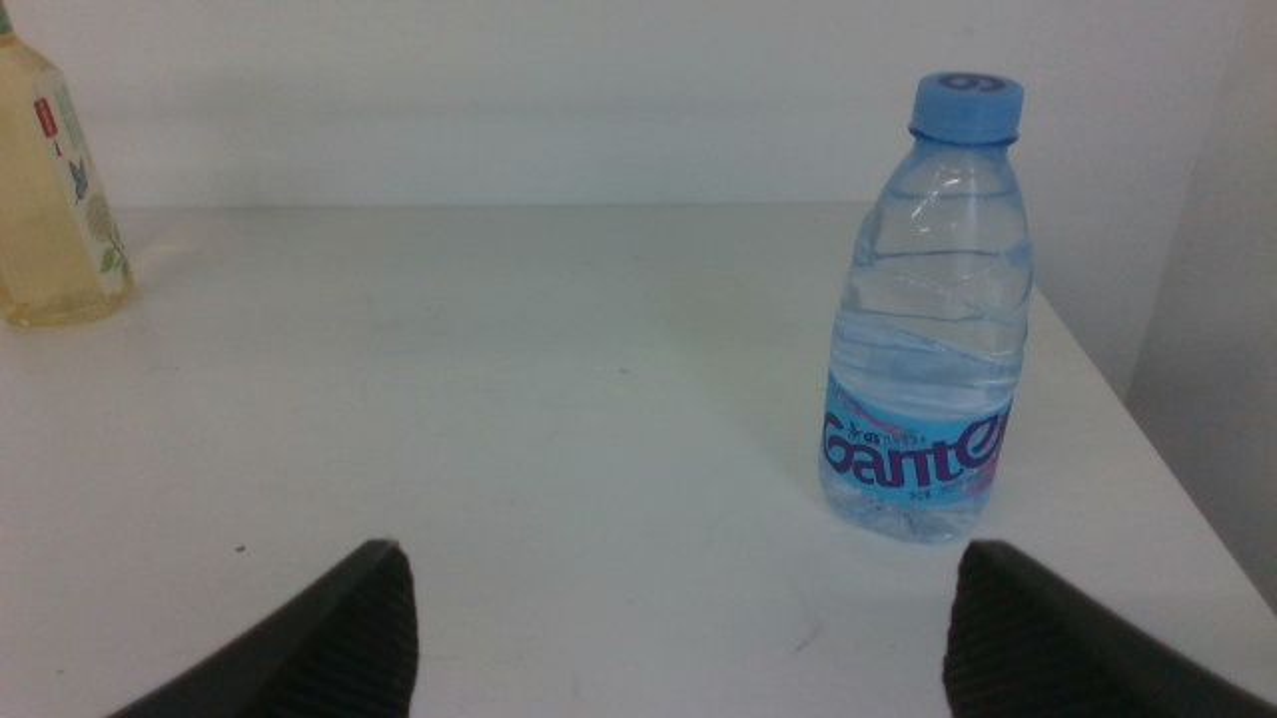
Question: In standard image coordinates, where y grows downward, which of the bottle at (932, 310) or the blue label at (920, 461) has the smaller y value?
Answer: the bottle

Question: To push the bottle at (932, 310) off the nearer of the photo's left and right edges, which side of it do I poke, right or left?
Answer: left

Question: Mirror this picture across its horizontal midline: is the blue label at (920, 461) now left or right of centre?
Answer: right

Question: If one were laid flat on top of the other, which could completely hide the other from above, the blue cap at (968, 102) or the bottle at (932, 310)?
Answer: the bottle

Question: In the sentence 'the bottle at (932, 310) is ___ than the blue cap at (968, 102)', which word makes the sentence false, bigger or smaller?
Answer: smaller

